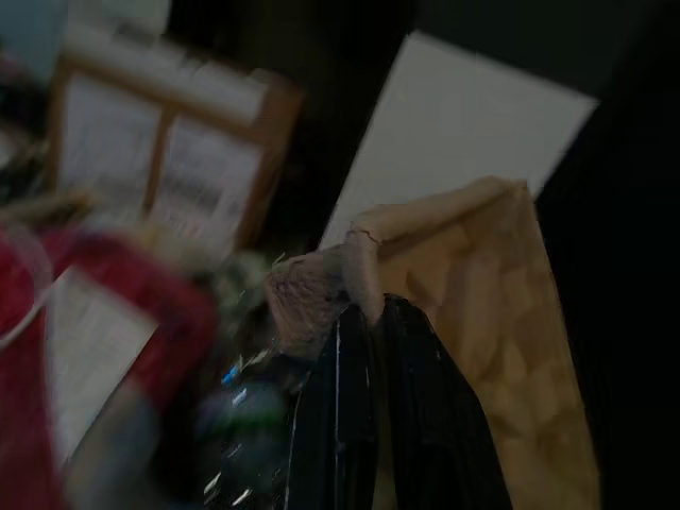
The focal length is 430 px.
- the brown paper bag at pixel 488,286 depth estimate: 15.7 centimeters
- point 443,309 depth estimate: 14.0 centimeters
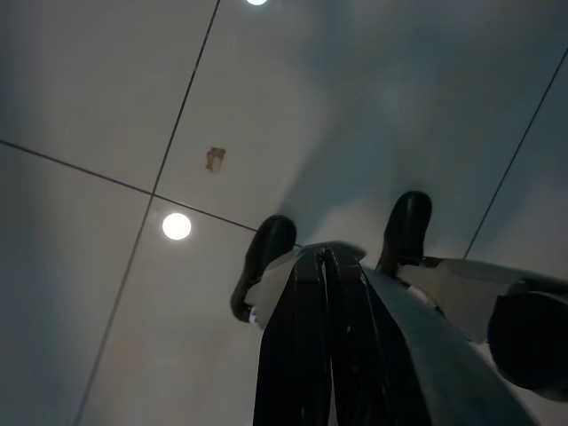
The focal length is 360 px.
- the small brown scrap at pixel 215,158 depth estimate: 59.6 centimeters
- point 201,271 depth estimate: 63.0 centimeters
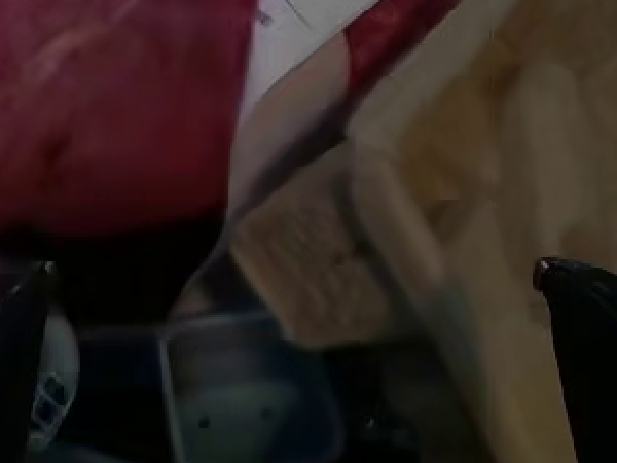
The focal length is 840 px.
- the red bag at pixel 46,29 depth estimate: 21.6 centimeters
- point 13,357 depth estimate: 9.0 centimeters
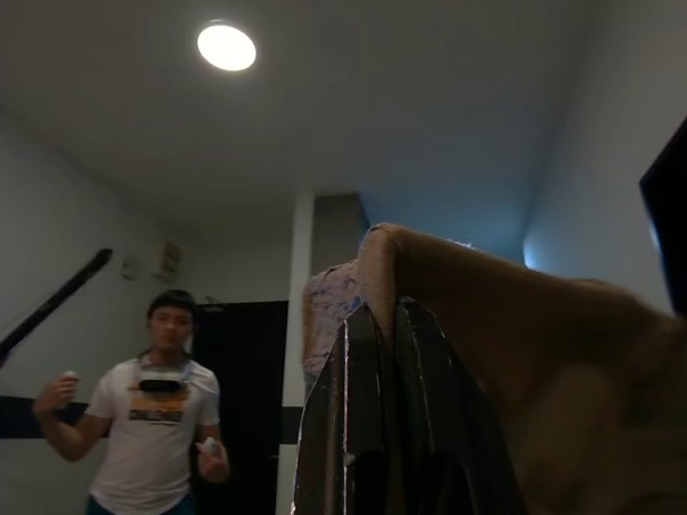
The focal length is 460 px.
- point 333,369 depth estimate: 8.0 centimeters
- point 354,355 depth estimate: 8.1 centimeters
